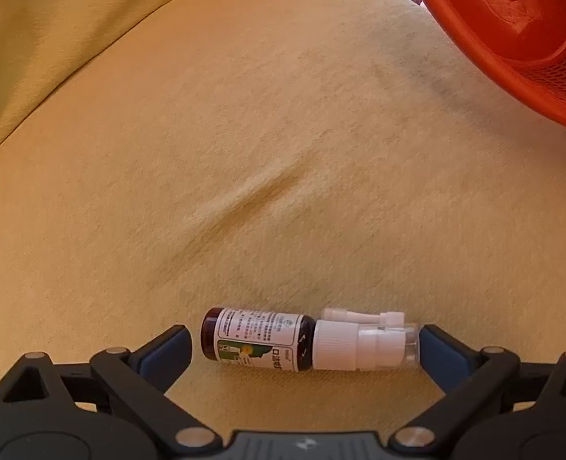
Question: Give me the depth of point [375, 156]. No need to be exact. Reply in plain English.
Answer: It's 0.18 m away.

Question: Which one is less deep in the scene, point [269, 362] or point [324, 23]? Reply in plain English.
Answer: Point [269, 362].

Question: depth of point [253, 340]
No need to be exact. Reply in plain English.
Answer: Estimated at 0.14 m.

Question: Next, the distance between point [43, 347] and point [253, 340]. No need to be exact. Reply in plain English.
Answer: Roughly 0.15 m in a straight line.

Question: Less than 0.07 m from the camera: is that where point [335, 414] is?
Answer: Nope.

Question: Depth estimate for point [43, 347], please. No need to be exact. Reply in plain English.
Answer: The camera is 0.19 m from point [43, 347].

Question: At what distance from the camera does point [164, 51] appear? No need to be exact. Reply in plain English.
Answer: That's 0.27 m.

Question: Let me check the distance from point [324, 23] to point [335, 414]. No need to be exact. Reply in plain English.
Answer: About 0.25 m, straight-line.

